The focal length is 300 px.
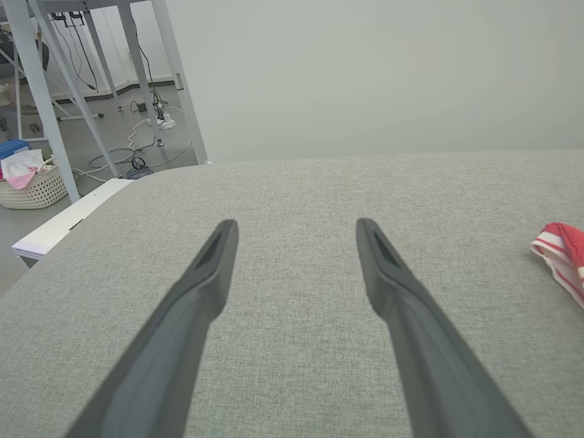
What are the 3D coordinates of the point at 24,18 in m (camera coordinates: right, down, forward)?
(-0.742, -0.556, 0.741)

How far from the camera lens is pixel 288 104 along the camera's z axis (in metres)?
0.644

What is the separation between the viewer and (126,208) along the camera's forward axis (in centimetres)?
39.4

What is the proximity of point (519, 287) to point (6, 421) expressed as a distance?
376mm

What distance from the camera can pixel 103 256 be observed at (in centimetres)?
31.3

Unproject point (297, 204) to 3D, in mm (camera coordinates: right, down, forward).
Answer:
(6, -18, 340)

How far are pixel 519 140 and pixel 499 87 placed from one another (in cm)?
13.6

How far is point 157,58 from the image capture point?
248.0cm

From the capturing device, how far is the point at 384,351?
0.199m

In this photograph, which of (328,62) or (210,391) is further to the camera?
(328,62)

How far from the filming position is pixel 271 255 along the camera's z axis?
0.278 meters

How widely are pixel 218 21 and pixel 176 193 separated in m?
0.386

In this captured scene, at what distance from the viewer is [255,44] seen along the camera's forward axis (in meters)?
0.577

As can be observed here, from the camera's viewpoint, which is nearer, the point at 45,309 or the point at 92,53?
the point at 45,309

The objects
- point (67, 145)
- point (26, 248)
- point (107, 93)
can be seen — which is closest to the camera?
point (26, 248)

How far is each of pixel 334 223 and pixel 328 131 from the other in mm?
425

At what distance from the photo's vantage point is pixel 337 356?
0.658 feet

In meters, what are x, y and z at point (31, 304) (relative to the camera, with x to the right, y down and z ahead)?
(-0.249, 0.082, 0.271)

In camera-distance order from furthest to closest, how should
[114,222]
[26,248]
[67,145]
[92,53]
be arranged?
[92,53], [67,145], [26,248], [114,222]

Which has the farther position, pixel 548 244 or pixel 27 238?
pixel 27 238

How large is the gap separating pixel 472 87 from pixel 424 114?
97 mm

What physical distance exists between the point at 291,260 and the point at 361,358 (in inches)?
3.98

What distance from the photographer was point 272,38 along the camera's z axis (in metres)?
0.566
